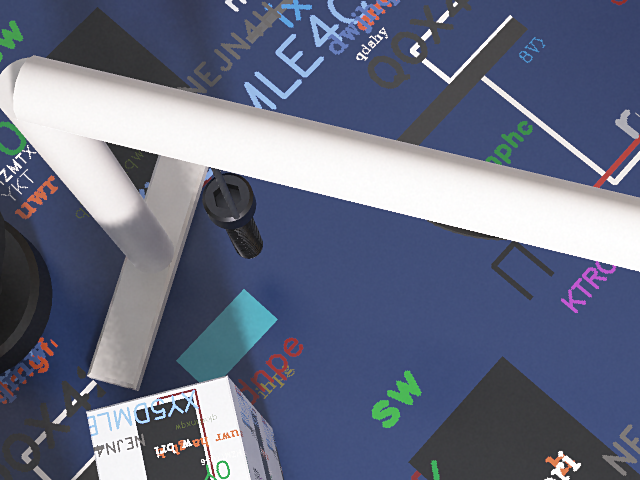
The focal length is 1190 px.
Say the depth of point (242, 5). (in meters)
The camera is 0.756 meters from point (242, 5).

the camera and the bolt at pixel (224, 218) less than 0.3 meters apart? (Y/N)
N.

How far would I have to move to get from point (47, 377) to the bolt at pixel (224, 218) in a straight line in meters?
Just about 0.196 meters.

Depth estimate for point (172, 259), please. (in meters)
I'd estimate 0.701 meters.

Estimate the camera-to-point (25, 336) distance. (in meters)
0.680 meters, roughly.

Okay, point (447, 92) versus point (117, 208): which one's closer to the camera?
Going with point (117, 208).

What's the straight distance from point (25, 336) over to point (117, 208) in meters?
It's about 0.139 meters.

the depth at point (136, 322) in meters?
Point (136, 322) sits about 0.692 meters away.

